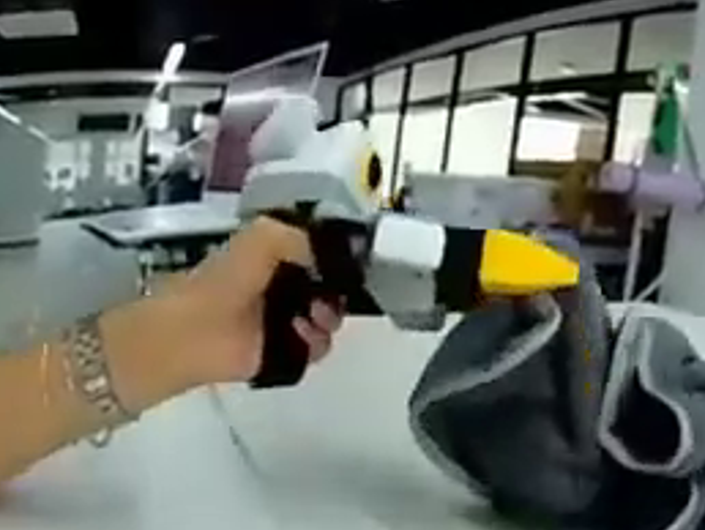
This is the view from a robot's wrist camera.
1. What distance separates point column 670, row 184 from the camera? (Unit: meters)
2.069 m
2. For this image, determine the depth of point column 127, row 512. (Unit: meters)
0.305 m
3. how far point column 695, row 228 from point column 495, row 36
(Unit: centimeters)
321.0 cm
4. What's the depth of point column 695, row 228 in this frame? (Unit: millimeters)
2417 mm
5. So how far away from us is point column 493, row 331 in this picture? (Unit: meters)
0.281 m
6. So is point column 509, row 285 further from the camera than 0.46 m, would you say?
no
